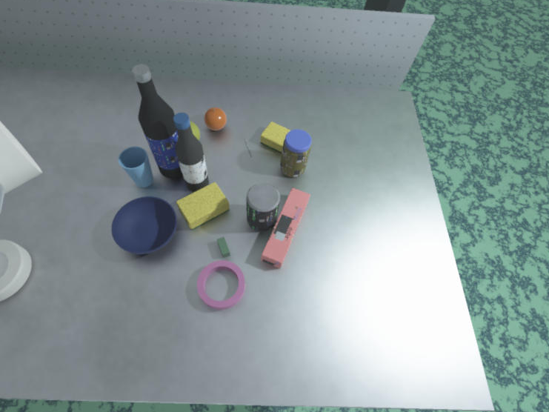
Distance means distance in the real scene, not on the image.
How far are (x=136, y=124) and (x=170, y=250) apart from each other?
0.410m

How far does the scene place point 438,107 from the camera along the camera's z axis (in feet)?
7.865

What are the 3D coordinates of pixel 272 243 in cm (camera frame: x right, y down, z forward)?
(-0.6, 8.5, 72.6)

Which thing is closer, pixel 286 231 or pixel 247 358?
pixel 247 358

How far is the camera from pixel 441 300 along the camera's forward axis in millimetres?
731

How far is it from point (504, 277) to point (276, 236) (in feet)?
5.466

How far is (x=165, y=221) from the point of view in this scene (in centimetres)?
76.6

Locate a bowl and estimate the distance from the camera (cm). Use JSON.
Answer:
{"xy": [144, 225], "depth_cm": 76.0}

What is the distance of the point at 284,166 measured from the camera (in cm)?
83.6

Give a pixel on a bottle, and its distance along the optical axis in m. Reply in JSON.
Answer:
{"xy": [190, 154], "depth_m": 0.694}

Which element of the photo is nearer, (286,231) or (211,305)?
(211,305)

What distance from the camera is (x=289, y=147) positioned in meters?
0.768

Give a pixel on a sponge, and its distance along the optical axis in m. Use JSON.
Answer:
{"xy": [203, 205], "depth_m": 0.757}

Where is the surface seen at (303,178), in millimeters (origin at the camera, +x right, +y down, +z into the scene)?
(77, -72, 865)

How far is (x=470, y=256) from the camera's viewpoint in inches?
72.05

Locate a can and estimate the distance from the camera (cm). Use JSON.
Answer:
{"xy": [262, 206], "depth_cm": 68.9}

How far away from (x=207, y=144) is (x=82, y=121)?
1.190 feet

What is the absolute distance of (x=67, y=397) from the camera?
0.585m

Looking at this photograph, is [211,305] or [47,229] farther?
[47,229]

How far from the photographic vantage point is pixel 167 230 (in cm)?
75.5

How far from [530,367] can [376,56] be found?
5.360 feet
